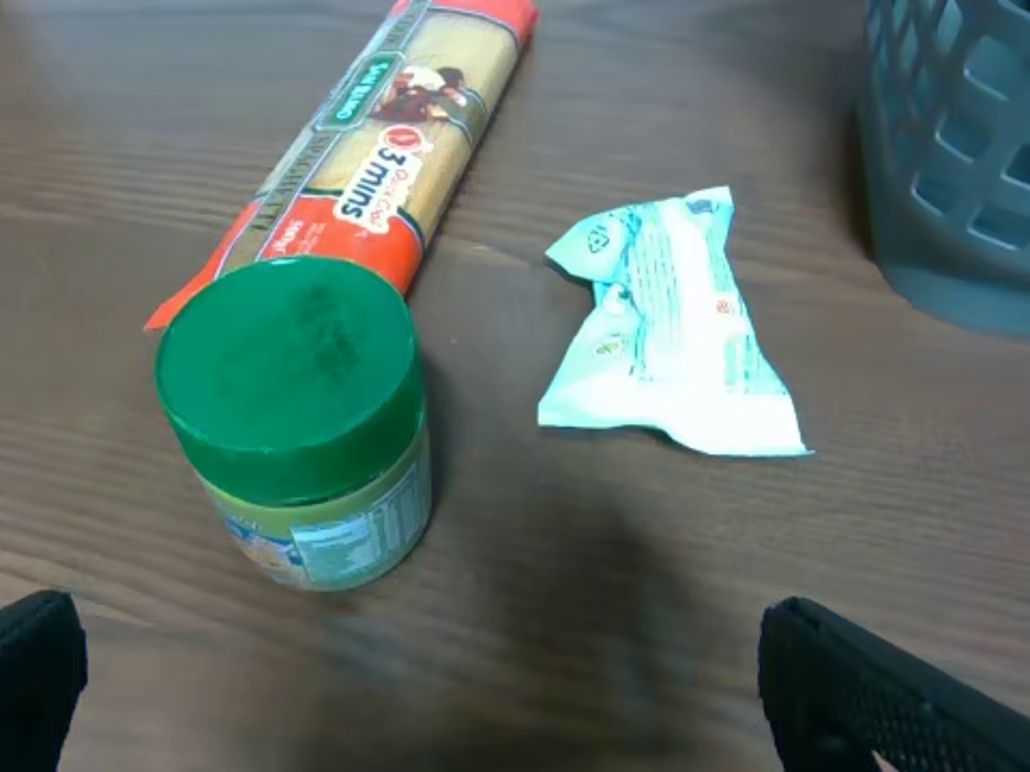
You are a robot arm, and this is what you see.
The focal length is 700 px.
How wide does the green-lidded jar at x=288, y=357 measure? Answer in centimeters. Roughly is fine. 6
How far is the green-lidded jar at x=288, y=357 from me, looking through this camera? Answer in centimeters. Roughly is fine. 17
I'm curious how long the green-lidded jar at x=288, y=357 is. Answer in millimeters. 95
